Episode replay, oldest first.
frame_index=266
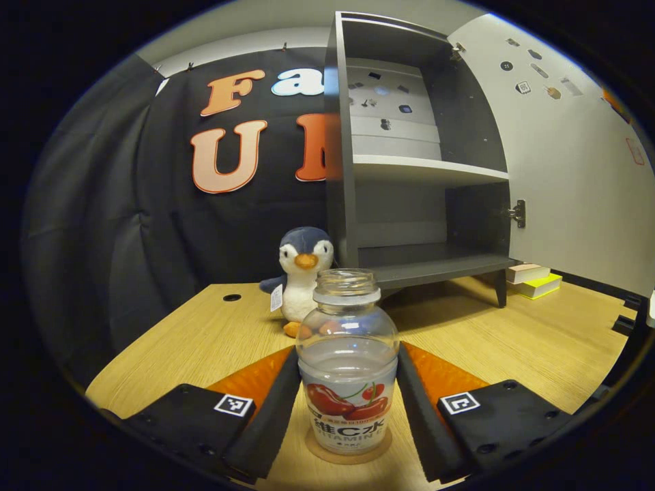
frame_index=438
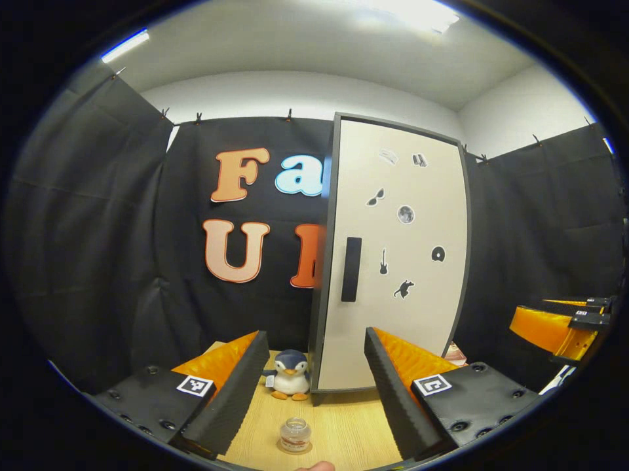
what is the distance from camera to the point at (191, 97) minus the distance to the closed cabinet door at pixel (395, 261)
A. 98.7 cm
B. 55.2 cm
B
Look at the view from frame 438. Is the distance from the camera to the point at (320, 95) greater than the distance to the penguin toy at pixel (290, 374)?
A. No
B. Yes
B
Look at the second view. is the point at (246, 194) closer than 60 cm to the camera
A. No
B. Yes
A
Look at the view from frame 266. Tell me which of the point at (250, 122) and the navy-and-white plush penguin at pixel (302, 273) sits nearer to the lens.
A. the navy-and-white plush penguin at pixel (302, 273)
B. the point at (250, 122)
A
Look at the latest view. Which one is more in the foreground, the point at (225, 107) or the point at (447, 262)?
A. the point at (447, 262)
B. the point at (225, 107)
A
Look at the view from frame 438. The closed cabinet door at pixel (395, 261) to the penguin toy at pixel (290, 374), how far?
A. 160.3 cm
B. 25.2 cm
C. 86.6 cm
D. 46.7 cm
D
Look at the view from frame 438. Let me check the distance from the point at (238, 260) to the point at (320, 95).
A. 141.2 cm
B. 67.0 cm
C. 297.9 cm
A
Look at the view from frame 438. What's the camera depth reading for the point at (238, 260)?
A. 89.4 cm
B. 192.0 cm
A
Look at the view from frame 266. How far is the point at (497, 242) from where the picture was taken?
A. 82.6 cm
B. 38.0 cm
B
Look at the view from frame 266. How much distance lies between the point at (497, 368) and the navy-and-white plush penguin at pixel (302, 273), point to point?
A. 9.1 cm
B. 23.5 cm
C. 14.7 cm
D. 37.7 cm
D
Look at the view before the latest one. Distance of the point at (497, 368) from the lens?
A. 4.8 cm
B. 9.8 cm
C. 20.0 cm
C
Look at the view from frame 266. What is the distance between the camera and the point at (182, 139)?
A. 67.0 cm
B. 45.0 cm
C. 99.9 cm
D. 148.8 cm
A
